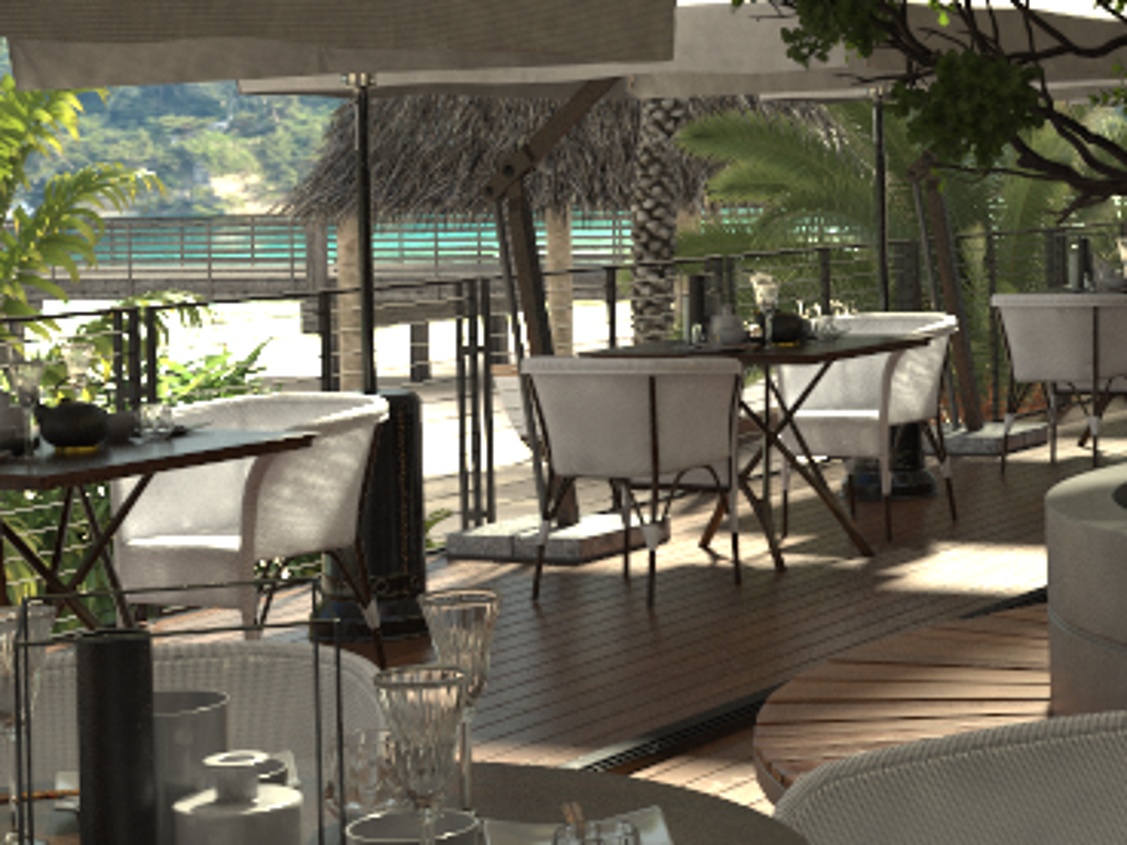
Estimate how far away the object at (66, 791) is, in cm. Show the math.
Edge pixels: (33, 799), (297, 770)
Physical size ≈ 27.2 cm
Size in the image = √((297 − 33)² + (799 − 770)²) = 266 px
Focal length ≈ 2720 px
Distance = focal length × physical size / size in the image = 2720 × 27.2 / 266 = 278.1 cm
